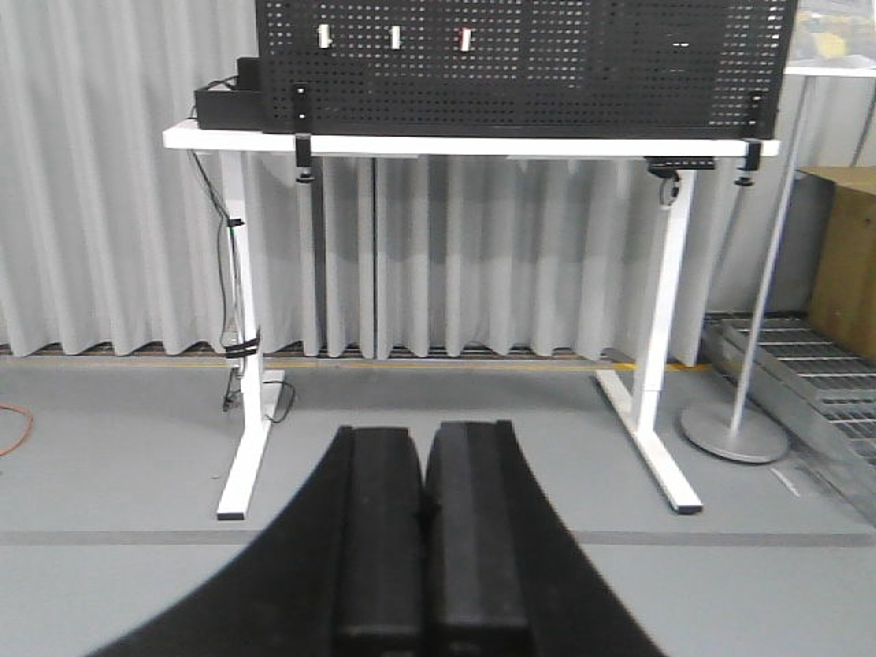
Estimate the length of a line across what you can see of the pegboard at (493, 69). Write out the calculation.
Real size: about 97.4 cm
Edge pixels: (262, 69), (782, 69)
Apparent size = 782 - 262 = 520 px
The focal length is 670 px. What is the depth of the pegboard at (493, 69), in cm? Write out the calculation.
Depth = focal length * real size / apparent size = 670 * 97.4 / 520 = 125.5 cm
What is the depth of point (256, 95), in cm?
127.4
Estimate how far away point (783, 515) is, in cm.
157.4
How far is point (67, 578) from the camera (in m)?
1.33
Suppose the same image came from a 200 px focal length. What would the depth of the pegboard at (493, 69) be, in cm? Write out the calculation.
Depth = focal length * real size / apparent size = 200 * 97.4 / 520 = 37.5 cm
